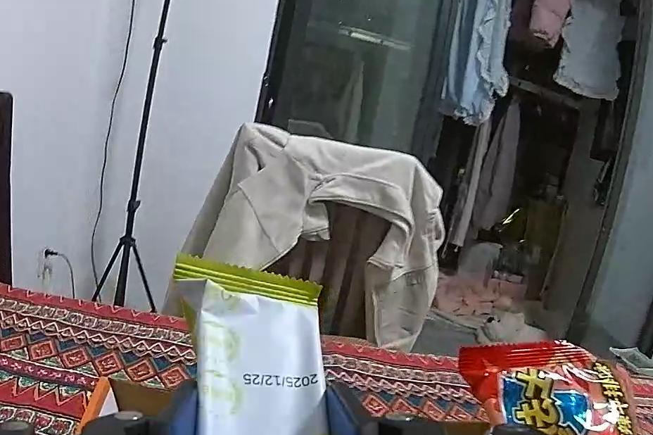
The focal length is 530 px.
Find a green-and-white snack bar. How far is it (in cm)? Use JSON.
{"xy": [253, 359], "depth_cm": 15.1}
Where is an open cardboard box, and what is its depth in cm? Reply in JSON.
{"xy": [130, 398], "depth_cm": 38.0}
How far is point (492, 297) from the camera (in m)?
3.422
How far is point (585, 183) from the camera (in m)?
3.311
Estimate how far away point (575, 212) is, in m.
3.383
